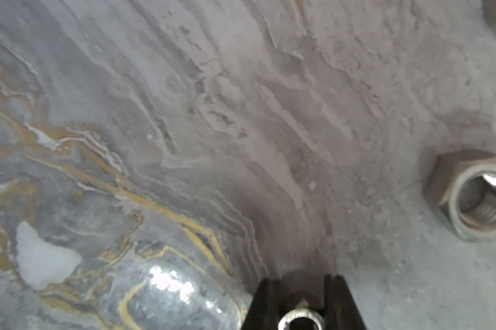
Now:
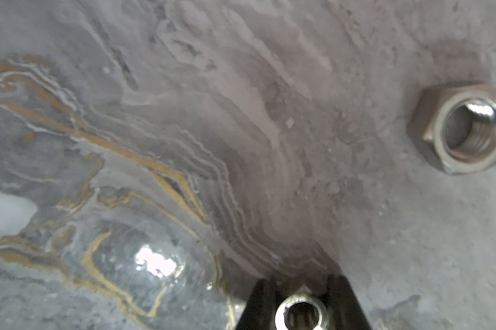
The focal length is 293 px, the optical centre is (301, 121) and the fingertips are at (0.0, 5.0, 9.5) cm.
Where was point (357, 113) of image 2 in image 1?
[375, 177]
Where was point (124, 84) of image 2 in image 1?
[164, 149]
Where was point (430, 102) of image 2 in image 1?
[445, 172]
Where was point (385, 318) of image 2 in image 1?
out of view
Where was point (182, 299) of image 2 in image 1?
out of view
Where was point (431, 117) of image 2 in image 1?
[446, 187]
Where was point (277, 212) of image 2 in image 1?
[298, 268]
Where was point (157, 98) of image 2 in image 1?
[193, 162]
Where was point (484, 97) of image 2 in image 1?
out of view
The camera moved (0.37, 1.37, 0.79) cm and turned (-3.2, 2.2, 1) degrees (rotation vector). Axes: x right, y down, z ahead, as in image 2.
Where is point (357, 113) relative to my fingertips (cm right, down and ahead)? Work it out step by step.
Same point in image 1: (375, 177)
Lens distortion: small, but non-square pixels can throw off triangulation
Estimated depth ≈ 8.9 cm
Right of the camera = (x − centre x) × depth / focal length = (357 − 301) × 8.9 / 293 = 1.7 cm
Down from the camera = (y − centre y) × depth / focal length = (113 − 121) × 8.9 / 293 = -0.2 cm
From the fingertips = (right, down, depth) − fingertips = (1.7, -0.2, 8.9) − (0.0, 5.0, 9.5) = (1.7, -5.2, -0.6) cm
Between the fingers? no
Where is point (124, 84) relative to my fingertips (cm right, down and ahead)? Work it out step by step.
Same point in image 1: (164, 149)
Lens distortion: small, but non-square pixels can throw off triangulation
Estimated depth ≈ 8.2 cm
Right of the camera = (x − centre x) × depth / focal length = (124 − 301) × 8.2 / 293 = -5.0 cm
Down from the camera = (y − centre y) × depth / focal length = (84 − 121) × 8.2 / 293 = -1.0 cm
From the fingertips = (right, down, depth) − fingertips = (-5.0, -1.0, 8.2) − (0.0, 5.0, 9.5) = (-5.0, -6.0, -1.3) cm
Between the fingers? no
